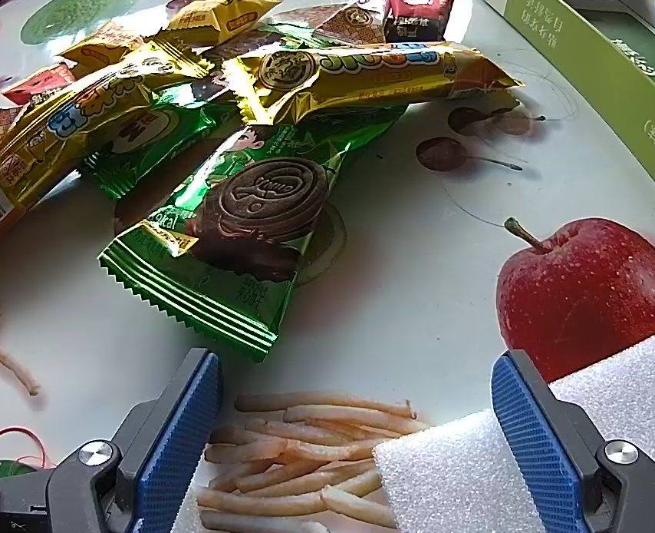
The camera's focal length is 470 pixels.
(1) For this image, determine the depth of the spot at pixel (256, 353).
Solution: about 12.0 centimeters
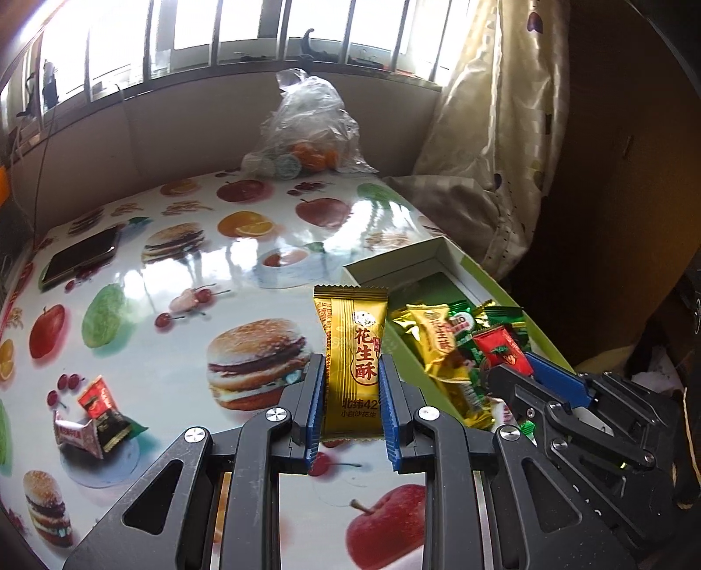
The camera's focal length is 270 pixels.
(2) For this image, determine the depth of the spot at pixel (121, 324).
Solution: about 20.7 centimeters
